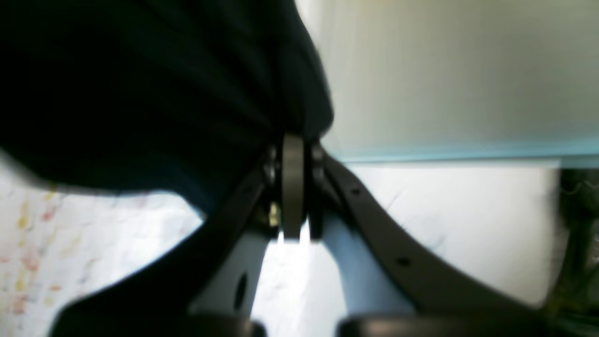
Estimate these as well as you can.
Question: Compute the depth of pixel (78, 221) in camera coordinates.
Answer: 289 mm

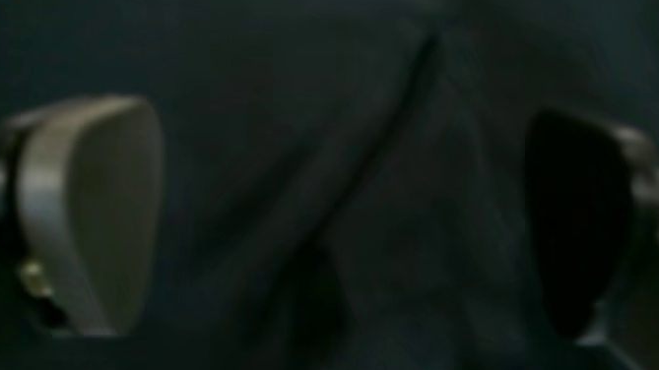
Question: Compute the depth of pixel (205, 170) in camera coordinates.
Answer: 261 mm

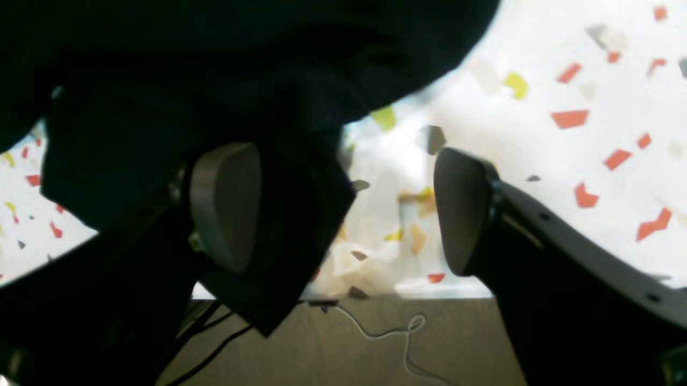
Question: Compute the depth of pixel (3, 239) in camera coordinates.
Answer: 208 mm

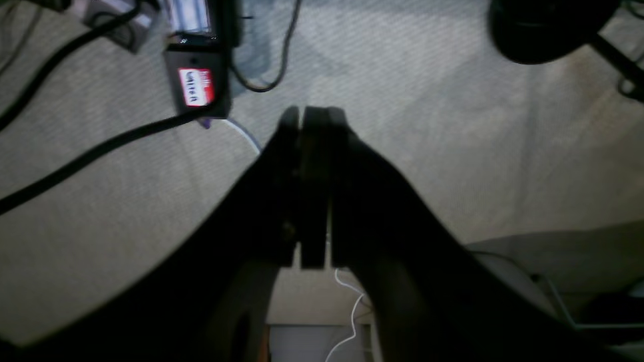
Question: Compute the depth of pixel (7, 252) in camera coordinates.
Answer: 962 mm

